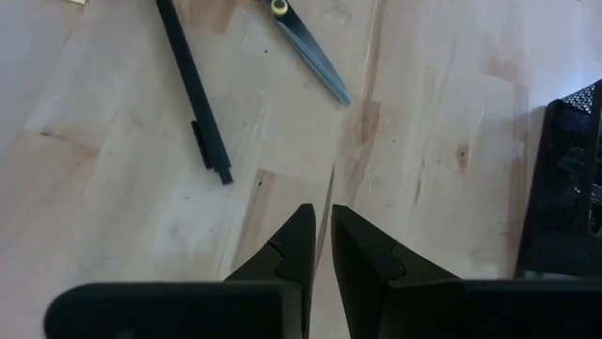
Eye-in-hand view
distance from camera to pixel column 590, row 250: 181 mm
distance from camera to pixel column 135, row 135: 172 mm
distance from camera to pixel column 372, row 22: 218 mm
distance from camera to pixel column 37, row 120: 166 mm
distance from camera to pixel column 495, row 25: 234 mm
